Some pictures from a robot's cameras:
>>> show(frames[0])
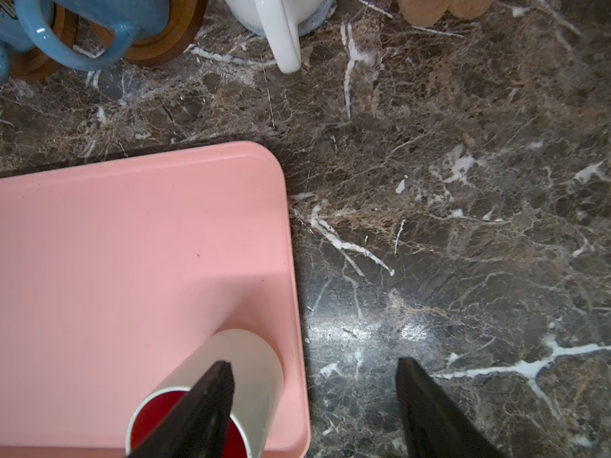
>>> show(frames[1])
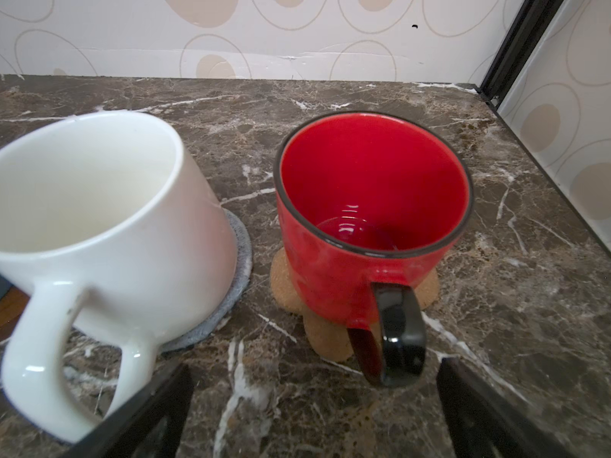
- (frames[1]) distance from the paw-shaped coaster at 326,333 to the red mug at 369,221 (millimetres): 77
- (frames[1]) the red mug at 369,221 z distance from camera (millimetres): 184
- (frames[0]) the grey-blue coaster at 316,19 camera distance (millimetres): 203
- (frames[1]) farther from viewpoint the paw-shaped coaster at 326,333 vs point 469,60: point 469,60
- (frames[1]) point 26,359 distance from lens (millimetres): 83
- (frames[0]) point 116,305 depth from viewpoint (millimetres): 258
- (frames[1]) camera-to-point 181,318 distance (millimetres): 136
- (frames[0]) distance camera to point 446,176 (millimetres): 200
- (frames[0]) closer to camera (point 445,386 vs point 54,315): point 445,386
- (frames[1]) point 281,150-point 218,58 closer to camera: point 281,150
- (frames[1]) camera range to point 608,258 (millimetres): 195
